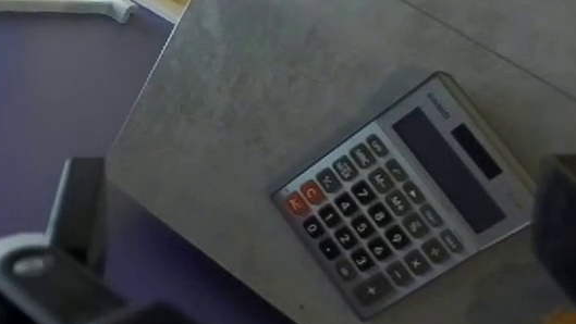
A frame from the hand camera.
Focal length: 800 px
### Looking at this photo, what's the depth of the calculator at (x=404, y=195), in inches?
20.7

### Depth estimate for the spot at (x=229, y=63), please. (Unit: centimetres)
55.2

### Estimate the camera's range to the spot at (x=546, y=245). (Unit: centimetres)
16.6

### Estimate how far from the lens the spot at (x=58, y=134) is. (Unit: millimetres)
676

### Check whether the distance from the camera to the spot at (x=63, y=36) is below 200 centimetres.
Yes

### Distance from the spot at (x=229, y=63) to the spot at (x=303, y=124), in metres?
0.067

